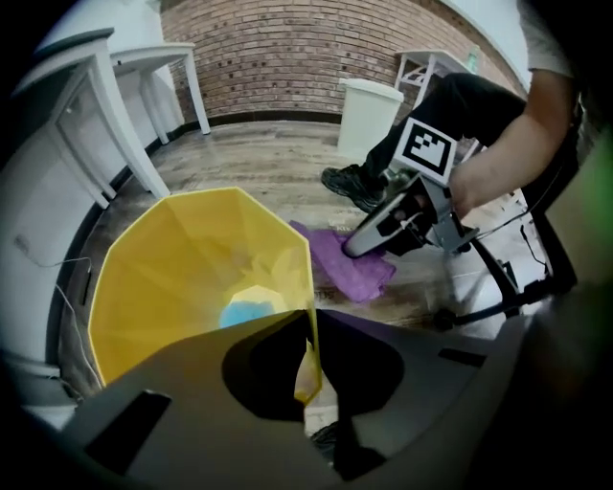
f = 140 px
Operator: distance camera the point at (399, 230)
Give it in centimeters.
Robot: 15.0 centimeters
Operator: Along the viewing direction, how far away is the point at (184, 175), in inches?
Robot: 23.8 inches
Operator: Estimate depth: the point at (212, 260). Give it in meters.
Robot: 0.170 meters
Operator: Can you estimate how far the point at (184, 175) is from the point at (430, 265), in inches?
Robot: 47.5 inches
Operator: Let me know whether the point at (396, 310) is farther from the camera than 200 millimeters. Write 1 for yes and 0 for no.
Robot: 1
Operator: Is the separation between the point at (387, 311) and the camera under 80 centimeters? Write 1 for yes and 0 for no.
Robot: 1
